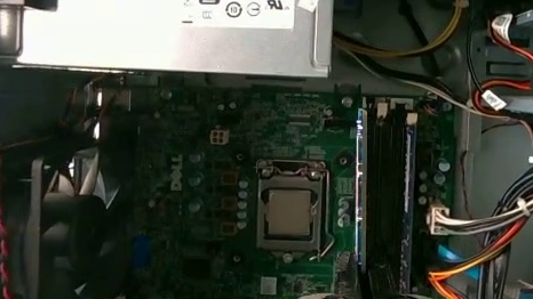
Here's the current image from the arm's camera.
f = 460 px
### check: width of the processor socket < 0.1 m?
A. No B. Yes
B

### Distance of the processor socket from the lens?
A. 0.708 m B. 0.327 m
B

